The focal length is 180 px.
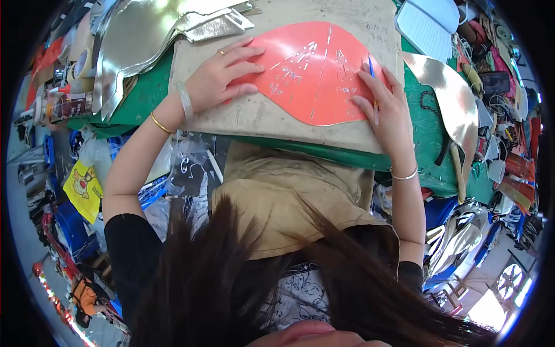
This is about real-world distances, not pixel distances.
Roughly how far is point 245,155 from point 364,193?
0.301m

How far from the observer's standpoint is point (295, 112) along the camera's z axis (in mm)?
261

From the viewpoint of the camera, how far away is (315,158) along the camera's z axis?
365 millimetres

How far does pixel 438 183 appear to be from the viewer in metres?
0.310

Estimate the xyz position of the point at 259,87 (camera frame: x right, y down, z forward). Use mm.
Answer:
(-29, -134, 247)

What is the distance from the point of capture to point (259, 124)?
0.267 meters

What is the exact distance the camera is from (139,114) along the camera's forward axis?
27.6 cm

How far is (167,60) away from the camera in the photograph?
0.242 meters

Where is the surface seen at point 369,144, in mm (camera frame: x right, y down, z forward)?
(155, -53, 274)

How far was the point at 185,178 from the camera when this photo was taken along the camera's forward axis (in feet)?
3.405

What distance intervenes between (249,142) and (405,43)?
16.63 inches

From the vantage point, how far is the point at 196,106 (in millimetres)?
222

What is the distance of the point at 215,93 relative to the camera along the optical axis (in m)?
0.213

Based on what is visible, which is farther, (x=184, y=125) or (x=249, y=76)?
(x=184, y=125)

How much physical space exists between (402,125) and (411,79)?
16.1 cm

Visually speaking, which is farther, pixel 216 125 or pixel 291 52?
pixel 216 125

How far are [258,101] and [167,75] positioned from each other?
201 millimetres

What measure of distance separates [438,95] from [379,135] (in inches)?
8.98

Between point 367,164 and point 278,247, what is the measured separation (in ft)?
0.836

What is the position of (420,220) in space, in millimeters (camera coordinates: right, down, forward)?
(267, 86, 246)
